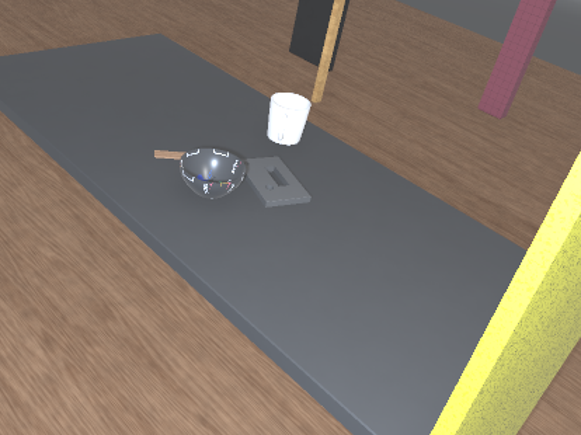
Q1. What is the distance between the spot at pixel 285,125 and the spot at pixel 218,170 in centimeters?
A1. About 20.4 cm

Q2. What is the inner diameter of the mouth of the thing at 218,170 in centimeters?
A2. About 11.0 cm

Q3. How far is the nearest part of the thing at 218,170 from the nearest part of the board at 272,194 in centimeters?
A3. About 3.2 cm

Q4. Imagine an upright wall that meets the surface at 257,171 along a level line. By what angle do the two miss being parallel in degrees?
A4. About 90 degrees

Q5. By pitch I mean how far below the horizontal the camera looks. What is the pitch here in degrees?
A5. About 34 degrees

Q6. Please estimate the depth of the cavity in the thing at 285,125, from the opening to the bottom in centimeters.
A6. About 7.3 cm

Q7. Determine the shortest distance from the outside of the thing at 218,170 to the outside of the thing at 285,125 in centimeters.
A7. About 15.4 cm

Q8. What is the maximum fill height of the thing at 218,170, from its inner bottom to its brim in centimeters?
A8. About 4.8 cm

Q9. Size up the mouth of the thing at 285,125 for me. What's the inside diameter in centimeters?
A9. About 7.9 cm

